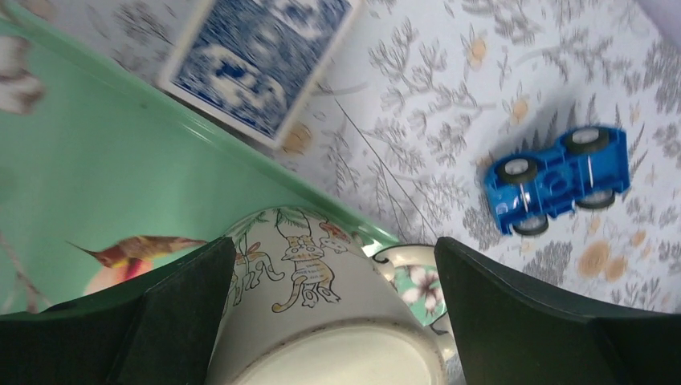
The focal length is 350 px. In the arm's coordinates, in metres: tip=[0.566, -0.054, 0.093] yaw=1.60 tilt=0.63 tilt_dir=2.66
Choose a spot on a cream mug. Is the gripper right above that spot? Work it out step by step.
Cream mug: at (320, 328)
Where the gripper would land: (301, 193)
Error right in the image ≈ -0.021 m, after correcting for the viewing angle (in raw pixels, the point is right of the landing spot)
Error up in the image ≈ -0.005 m
Image right, in the arm's axes = (cos(yaw), sin(yaw)) = (cos(1.60), sin(1.60)) = (-0.029, 1.000)
Image up, in the arm's axes = (-sin(yaw), cos(yaw)) = (-1.000, -0.029)
Move = error right · image right + error up · image up = -0.021 · (-0.029, 1.000) + (-0.005) · (-1.000, -0.029) = (0.006, -0.021) m
New position = tip + move = (0.566, -0.054) + (0.006, -0.021) = (0.572, -0.075) m
Distance to move = √(0.006² + (-0.021)²) = 0.022 m
Lined up (within 0.02 m)? 0.022 ≥ 0.02, so no
